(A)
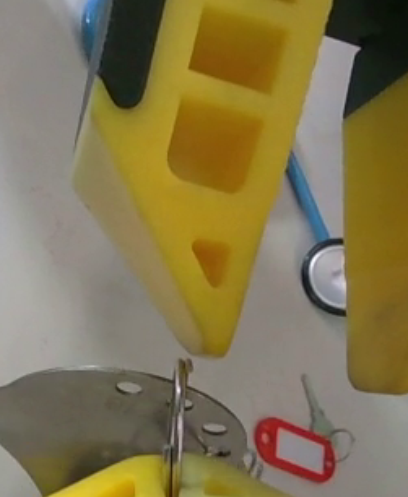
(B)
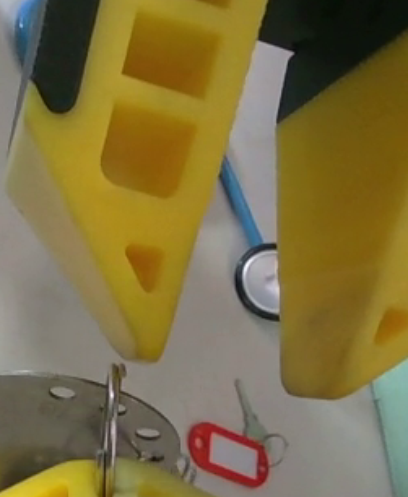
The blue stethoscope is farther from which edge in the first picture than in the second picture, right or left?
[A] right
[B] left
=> [B]
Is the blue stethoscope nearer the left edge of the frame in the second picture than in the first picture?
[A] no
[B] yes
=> [B]
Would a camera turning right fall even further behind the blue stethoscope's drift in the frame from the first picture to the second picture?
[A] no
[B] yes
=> [B]
